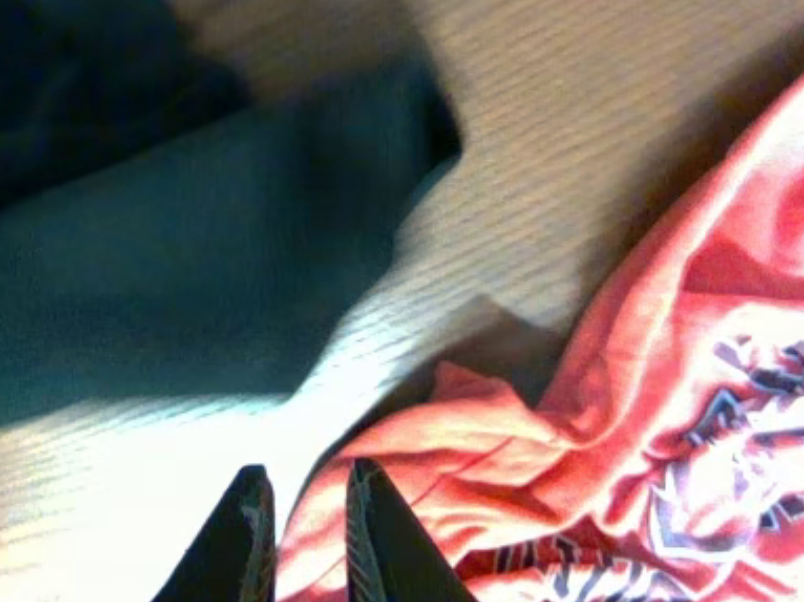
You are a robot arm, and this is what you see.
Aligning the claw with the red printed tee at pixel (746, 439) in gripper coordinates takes 16.8 centimeters right and 9.6 centimeters down.
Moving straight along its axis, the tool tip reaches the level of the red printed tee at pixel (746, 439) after 13.6 centimeters.
